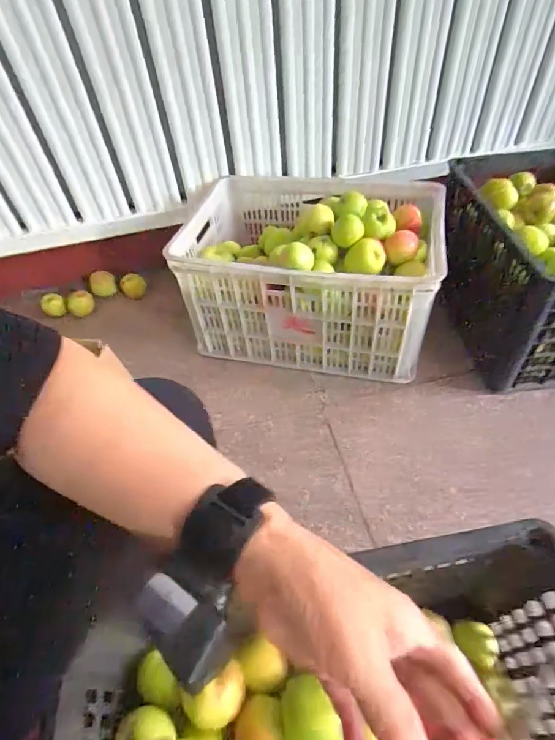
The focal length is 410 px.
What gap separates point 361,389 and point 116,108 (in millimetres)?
977

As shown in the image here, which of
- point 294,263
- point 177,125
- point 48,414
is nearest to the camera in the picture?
point 48,414

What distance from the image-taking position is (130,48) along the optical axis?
0.981m

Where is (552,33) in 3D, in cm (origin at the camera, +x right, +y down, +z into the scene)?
(67.8, -82.8, 100.7)

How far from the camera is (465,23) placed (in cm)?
94.9

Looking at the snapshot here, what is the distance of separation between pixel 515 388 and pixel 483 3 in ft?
2.808

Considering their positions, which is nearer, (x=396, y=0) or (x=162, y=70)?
(x=396, y=0)

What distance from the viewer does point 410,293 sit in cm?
73.1

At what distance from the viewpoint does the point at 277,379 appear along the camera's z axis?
954 millimetres

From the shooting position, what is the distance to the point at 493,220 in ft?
2.772

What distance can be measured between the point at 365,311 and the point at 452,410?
284 mm

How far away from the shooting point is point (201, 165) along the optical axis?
5.599 ft

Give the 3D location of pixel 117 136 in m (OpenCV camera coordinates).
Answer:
(-0.440, -0.640, 1.123)

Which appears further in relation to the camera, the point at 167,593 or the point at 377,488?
the point at 377,488

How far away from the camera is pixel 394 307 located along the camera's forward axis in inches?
29.95

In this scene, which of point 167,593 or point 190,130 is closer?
point 167,593

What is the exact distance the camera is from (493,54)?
1.015 metres

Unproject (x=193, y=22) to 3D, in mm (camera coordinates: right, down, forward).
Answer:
(-215, -895, 1054)

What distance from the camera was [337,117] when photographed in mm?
1268

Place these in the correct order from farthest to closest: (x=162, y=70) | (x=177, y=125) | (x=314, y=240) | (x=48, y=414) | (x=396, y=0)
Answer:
(x=177, y=125) > (x=162, y=70) > (x=396, y=0) > (x=314, y=240) > (x=48, y=414)

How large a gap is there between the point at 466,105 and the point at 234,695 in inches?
54.90

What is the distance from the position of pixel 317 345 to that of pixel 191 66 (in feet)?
3.168

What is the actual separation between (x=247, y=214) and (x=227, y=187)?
92 mm
